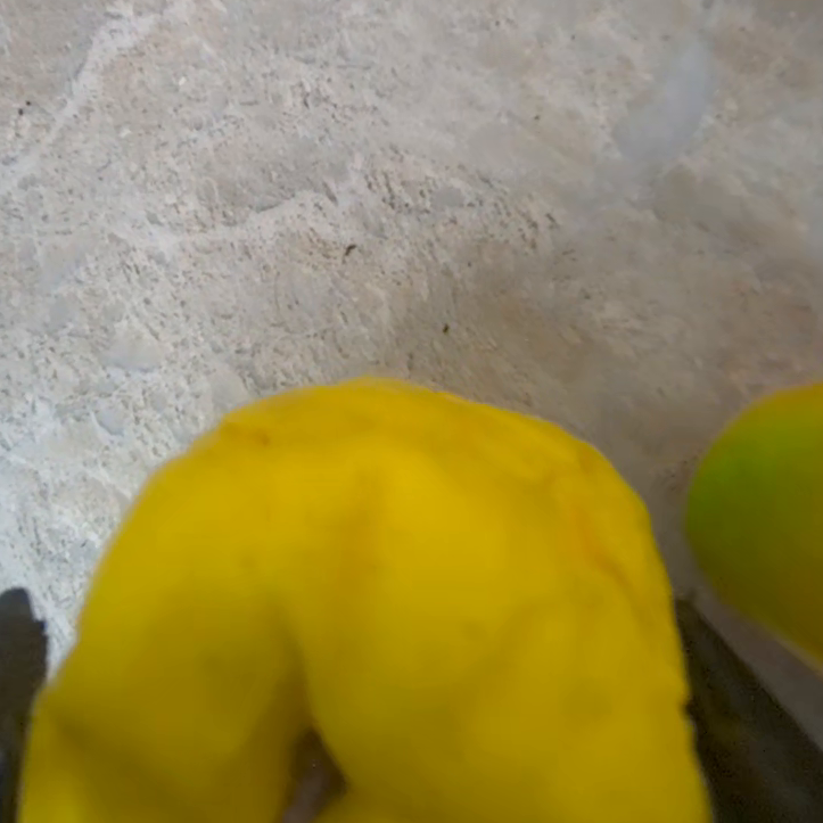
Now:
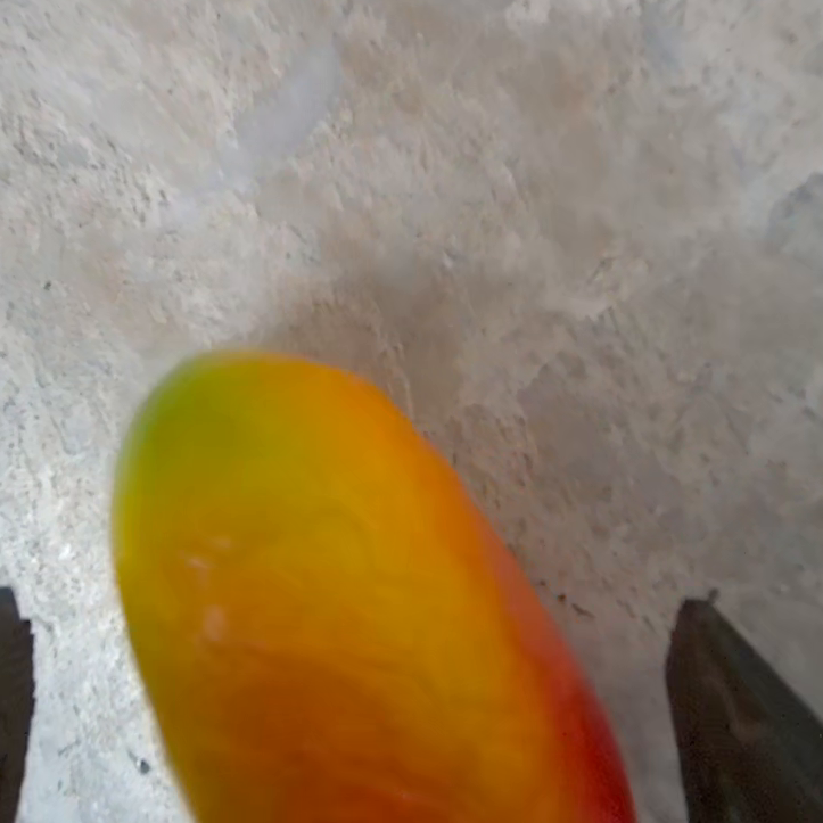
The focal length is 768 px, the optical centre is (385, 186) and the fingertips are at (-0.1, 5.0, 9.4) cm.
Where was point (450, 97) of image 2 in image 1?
out of view
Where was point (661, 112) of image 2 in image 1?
out of view
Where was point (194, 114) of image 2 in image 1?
[567, 135]
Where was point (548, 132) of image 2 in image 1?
out of view
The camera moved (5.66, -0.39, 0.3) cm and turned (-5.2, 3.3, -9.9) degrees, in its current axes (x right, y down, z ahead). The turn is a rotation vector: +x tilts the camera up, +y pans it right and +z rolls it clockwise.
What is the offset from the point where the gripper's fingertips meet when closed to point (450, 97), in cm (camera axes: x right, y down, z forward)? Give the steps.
In image 1: out of view, so can't triangulate
Depth by eye ≈ 11.8 cm
Right of the camera = (x − centre x) × depth / focal length = (450 − 385) × 11.8 / 768 = 1.0 cm
Down from the camera = (y − centre y) × depth / focal length = (97 − 186) × 11.8 / 768 = -1.4 cm
From the fingertips = (right, down, depth) − fingertips = (1.0, -1.4, 11.8) − (-0.1, 5.0, 9.4) = (1.1, -6.4, 2.4) cm
Between the fingers? no
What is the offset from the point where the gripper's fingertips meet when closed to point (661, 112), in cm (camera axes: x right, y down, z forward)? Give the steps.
In image 1: out of view, so can't triangulate
Depth by eye ≈ 11.2 cm
Right of the camera = (x − centre x) × depth / focal length = (661 − 385) × 11.2 / 768 = 4.0 cm
Down from the camera = (y − centre y) × depth / focal length = (112 − 186) × 11.2 / 768 = -1.1 cm
From the fingertips = (right, down, depth) − fingertips = (4.0, -1.1, 11.2) − (-0.1, 5.0, 9.4) = (4.1, -6.1, 1.8) cm
Between the fingers? no
